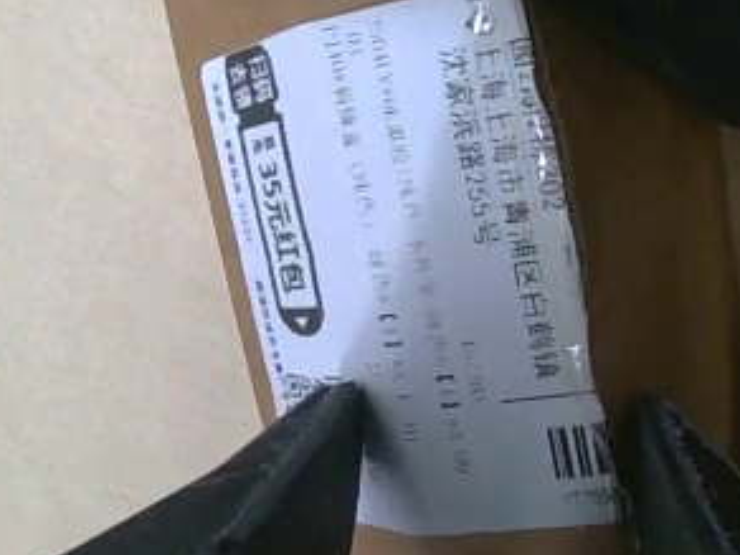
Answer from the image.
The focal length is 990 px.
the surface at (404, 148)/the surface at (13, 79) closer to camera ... the surface at (404, 148)
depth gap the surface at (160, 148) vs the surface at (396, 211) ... 11.3 cm
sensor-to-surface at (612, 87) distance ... 13.9 cm
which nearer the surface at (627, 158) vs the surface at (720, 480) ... the surface at (720, 480)
